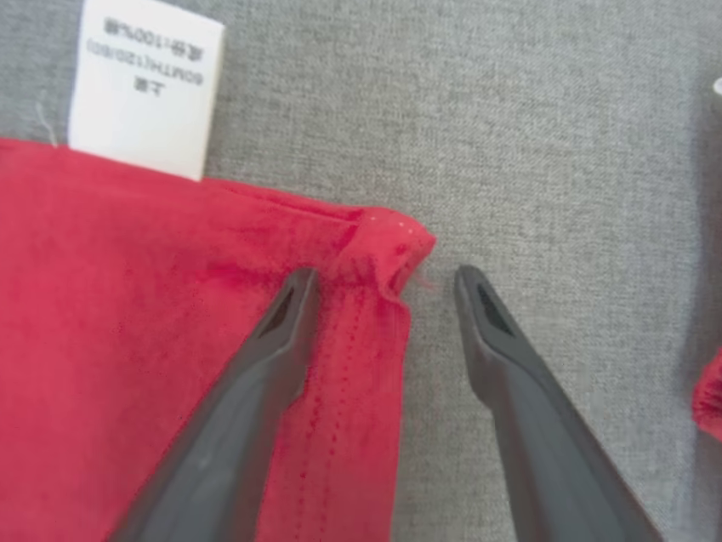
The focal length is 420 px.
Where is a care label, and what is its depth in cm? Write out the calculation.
Position in the image: (148, 72)
Endpoints: (129, 163), (158, 1)
Apparent size = √((158 − 129)² + (163 − 1)²) = 165 px
Physical size ≈ 3.6 cm
Distance from the camera = focal length × physical size ÷ apparent size = 420 × 3.6 ÷ 165 = 9.2 cm
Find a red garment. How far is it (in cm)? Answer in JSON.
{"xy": [69, 275], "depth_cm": 9.2}
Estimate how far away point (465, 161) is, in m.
0.11
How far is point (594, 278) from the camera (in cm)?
11.2
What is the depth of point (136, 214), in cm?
9.3
